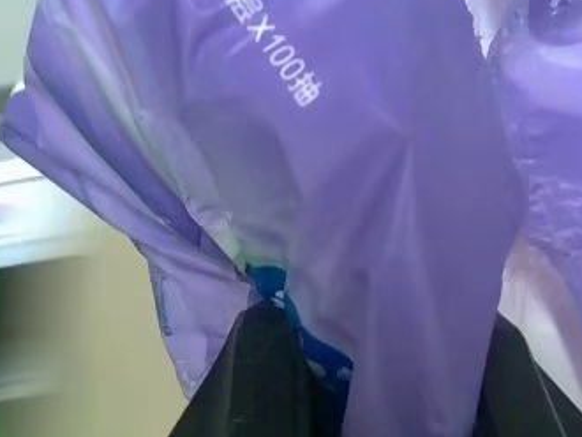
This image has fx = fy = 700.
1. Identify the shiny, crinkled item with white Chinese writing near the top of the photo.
It's a plastic package that looks like a tissue pack.
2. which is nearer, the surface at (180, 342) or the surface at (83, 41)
The surface at (83, 41)
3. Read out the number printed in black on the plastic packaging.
The number printed on the packaging is 100, but it's in white rather than black.
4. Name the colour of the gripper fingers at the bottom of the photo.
The gripper fingers are black.
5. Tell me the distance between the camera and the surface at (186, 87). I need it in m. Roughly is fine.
0.07 m
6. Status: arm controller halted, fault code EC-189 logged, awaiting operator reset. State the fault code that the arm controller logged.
The arm controller logged fault code EC-189.
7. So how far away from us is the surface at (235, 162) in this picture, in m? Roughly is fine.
0.07 m
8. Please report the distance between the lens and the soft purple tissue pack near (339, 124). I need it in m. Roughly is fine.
0.07 m
